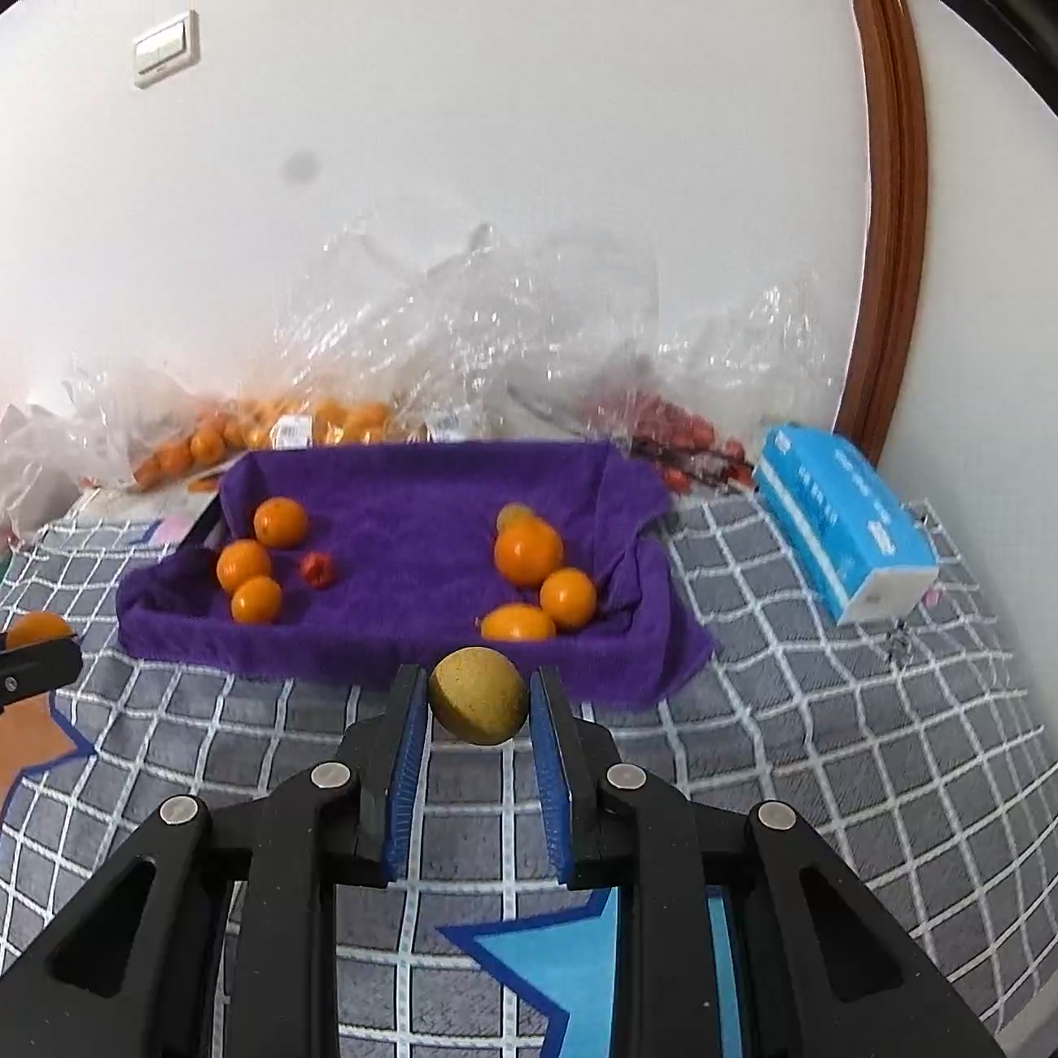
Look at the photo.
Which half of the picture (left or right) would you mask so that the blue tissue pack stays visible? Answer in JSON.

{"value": "left"}

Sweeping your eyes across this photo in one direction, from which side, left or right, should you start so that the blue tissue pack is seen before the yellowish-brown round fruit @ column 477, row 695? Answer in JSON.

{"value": "right"}

